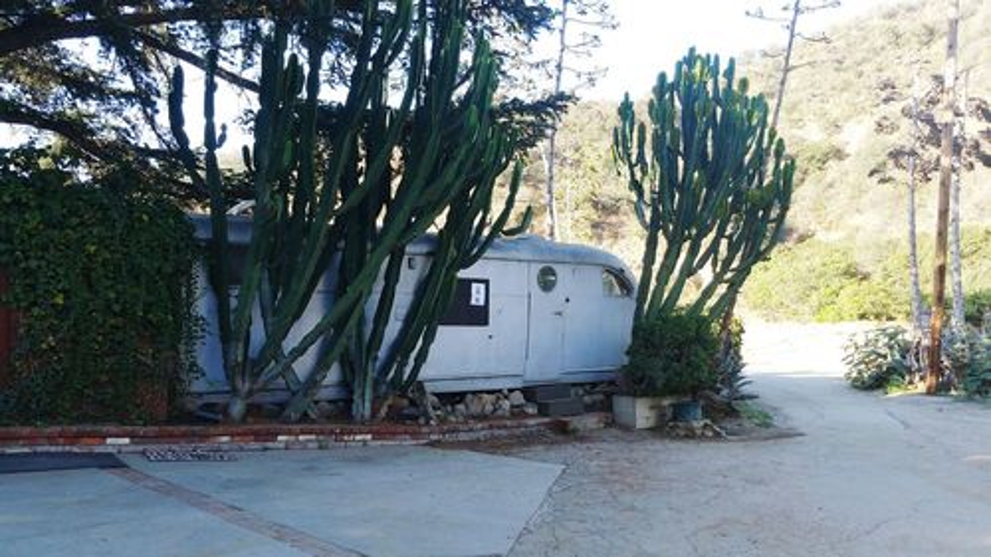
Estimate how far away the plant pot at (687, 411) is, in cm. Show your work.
Edge pixels: (671, 411), (702, 411)
True span ≈ 40.4 cm
Span in the image = 702 - 671 = 31 px
Focal length ≈ 890 px
Distance from the camera = focal length * true span / span in the image = 890 * 40.4 / 31 = 1159.9 cm
